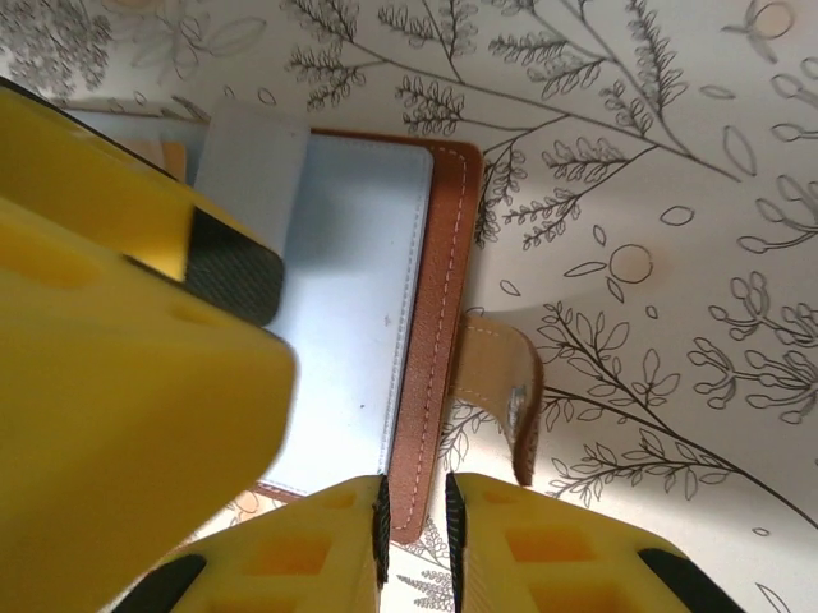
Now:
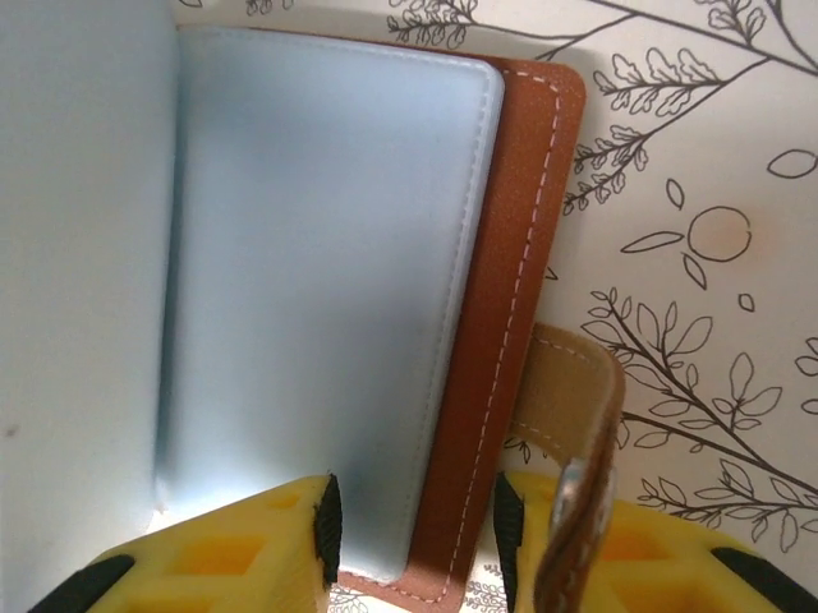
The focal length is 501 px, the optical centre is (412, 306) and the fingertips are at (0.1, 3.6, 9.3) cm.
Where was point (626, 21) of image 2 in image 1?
[563, 119]
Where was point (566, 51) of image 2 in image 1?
[524, 138]
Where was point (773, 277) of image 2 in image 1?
[669, 294]
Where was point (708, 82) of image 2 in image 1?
[618, 160]
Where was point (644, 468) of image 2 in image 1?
[585, 436]
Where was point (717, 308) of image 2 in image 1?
[632, 316]
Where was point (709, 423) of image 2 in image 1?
[630, 401]
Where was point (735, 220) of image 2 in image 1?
[641, 254]
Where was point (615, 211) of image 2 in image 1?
[559, 247]
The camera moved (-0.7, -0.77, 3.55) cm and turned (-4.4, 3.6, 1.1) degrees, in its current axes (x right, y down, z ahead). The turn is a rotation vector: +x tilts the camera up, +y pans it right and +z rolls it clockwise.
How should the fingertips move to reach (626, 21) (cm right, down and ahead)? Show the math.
Same point in image 1: (563, 119)
Lens distortion: small
Corrected for the turn = (563, 119) rotated by (4.4, -3.6, -1.1) degrees = (530, 75)
Shift in x = 530 - 626 = -96 px
Pixels from centre = 530 - 412 = 118 px
Depth = (focal length * move right - pixels from centre * move ahead) / shift = (501 * (-0.7) - 118 * 3.55) / (-96) = (-350.7 - 418.9) / (-96) = -769.6 / (-96) = 8.0 cm
Right of the camera = (x - centre x) * depth / focal length = (626 - 412) * 8.0 / 501 = 3.4 cm
Down from the camera = (y - centre y) * depth / focal length = (21 - 306) * 8.0 / 501 = -4.6 cm
Offset = (right, down, depth) - fingertips = (3.4, -4.6, 8.0) - (0.1, 3.6, 9.3) = (3.3, -8.2, -1.3) cm
Between the fingers? no
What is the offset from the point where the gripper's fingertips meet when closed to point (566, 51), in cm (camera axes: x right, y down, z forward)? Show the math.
Same point in image 1: (524, 138)
Lens distortion: small
Corrected for the turn = (524, 138) rotated by (4.4, -3.6, -1.1) degrees = (490, 94)
Shift in x = 490 - 566 = -76 px
Pixels from centre = 490 - 412 = 78 px
Depth = (focal length * move right - pixels from centre * move ahead) / shift = (501 * (-0.7) - 78 * 3.55) / (-76) = (-350.7 - 276.9) / (-76) = -627.6 / (-76) = 8.3 cm
Right of the camera = (x - centre x) * depth / focal length = (566 - 412) * 8.3 / 501 = 2.6 cm
Down from the camera = (y - centre y) * depth / focal length = (51 - 306) * 8.3 / 501 = -4.2 cm
Offset = (right, down, depth) - fingertips = (2.6, -4.2, 8.3) - (0.1, 3.6, 9.3) = (2.5, -7.8, -1.0) cm
Between the fingers? no
